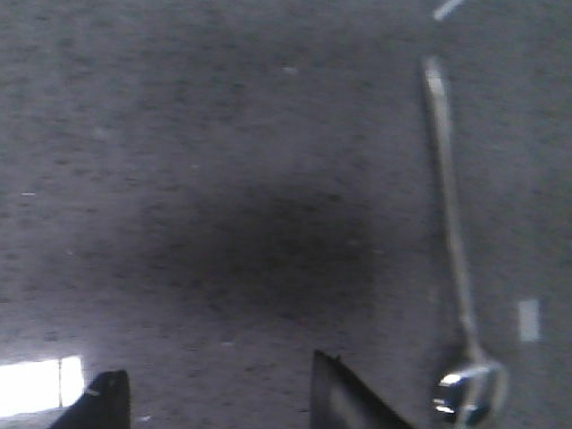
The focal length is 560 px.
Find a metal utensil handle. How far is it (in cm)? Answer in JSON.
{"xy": [435, 75], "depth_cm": 26.1}
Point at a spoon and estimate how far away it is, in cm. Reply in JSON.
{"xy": [470, 395], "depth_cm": 26.4}
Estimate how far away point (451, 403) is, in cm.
26.5
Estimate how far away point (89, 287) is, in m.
0.238
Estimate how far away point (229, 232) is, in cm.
24.7
